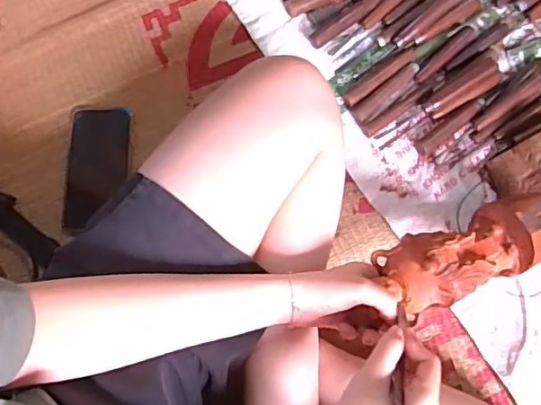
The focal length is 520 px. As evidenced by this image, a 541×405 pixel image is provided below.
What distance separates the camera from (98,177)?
67.6 centimetres

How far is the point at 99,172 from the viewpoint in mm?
678

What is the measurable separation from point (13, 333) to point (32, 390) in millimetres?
72

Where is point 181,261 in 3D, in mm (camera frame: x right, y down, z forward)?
(-76, 51, 458)

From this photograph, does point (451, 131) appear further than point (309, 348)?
Yes

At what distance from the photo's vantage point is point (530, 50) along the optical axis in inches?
25.84

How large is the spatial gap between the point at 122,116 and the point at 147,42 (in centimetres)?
10.9

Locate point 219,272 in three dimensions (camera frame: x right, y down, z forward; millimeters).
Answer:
(-44, 62, 467)

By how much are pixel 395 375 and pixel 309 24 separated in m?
0.471

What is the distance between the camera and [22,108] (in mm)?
697

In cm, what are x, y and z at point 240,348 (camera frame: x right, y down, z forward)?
(-2.7, 13.3, 48.1)

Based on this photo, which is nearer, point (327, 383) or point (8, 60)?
point (327, 383)

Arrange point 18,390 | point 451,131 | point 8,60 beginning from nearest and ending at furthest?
point 18,390 → point 451,131 → point 8,60

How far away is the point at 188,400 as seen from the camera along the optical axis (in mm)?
461

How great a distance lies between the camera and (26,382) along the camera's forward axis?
385 millimetres

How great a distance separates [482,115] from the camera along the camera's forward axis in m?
0.633

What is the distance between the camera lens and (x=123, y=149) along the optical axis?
27.01 inches

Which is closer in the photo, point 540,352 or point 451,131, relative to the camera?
point 540,352

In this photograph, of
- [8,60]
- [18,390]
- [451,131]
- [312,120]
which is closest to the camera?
[18,390]

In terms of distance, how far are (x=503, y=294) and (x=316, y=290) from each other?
0.901 ft

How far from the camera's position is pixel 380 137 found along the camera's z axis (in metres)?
0.652

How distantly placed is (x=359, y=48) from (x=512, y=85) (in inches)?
8.17

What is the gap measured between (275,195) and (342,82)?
0.250 metres
